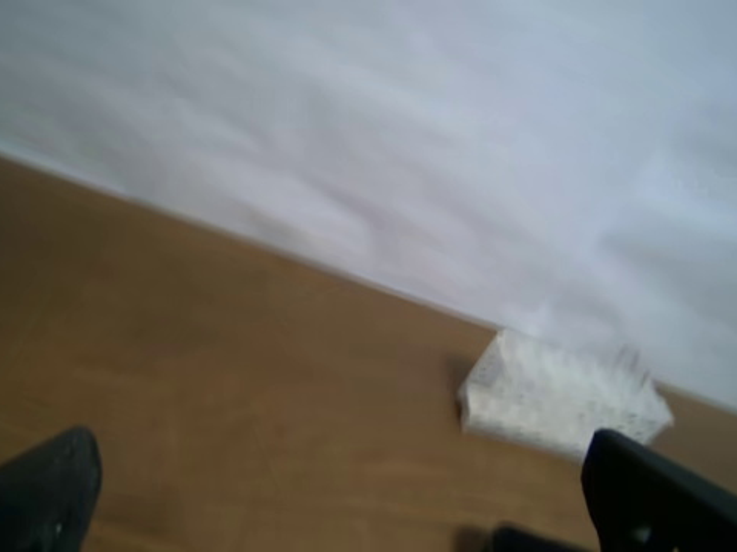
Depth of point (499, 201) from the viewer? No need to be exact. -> 59 cm
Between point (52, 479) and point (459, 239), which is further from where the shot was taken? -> Point (459, 239)
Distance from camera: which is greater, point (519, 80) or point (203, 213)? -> Point (203, 213)
